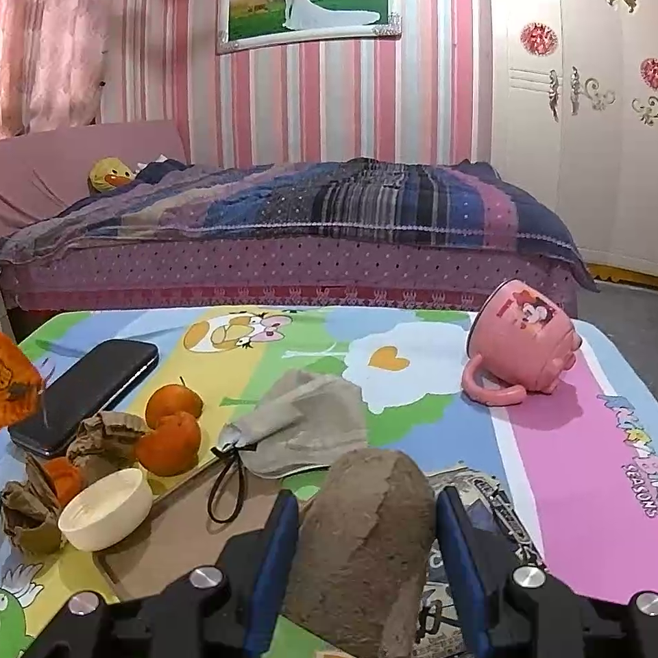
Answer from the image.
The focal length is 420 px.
Query: Turn this picture through a full turn: is the pink mug then on the right or left of it?
Result: right
Query: Which side of the pink mug, left or right in the camera view, faces away from the grey cloth pouch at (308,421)?
Result: right
